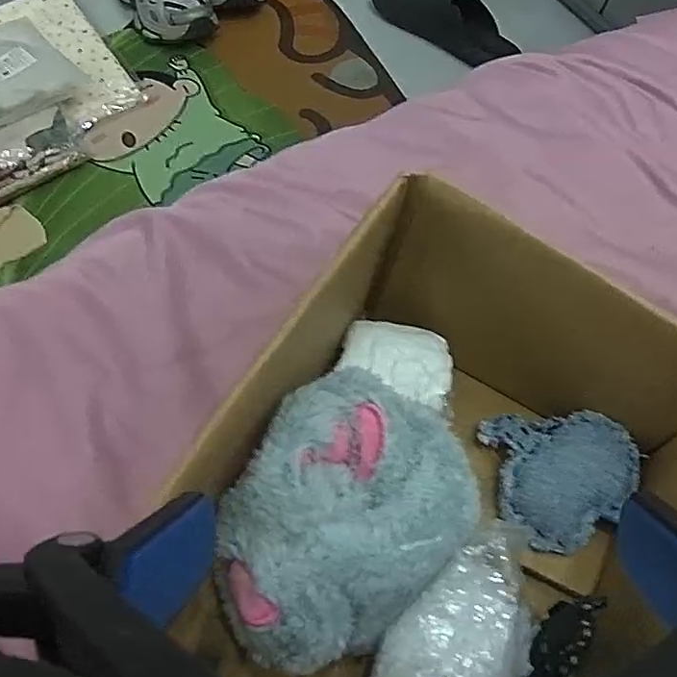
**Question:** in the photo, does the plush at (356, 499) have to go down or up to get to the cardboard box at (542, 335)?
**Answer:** up

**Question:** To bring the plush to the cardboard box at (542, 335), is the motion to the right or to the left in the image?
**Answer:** right

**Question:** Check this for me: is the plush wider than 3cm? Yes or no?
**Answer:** Yes

